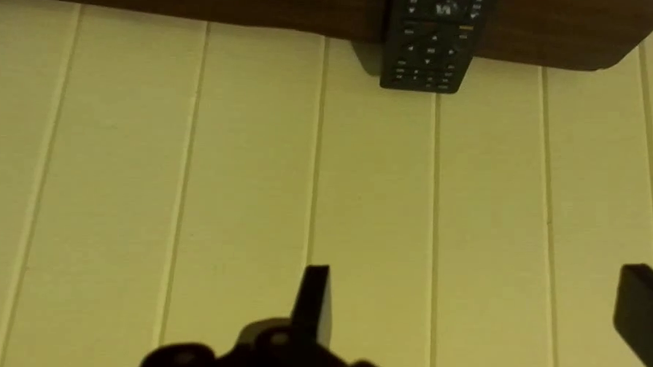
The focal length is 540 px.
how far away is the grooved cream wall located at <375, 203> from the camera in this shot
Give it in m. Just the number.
0.349
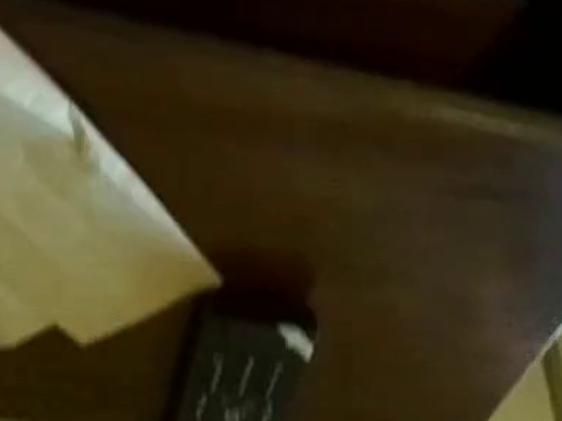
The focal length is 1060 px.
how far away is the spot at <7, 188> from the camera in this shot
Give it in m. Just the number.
0.460
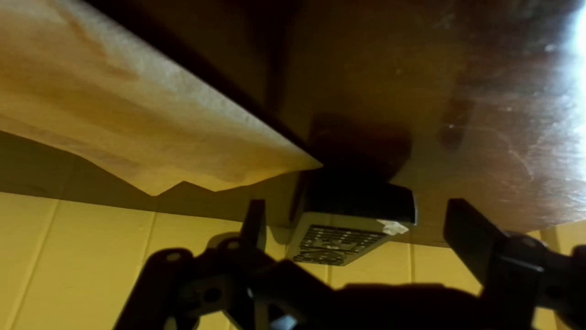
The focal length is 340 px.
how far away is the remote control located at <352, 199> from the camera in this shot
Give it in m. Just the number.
0.161
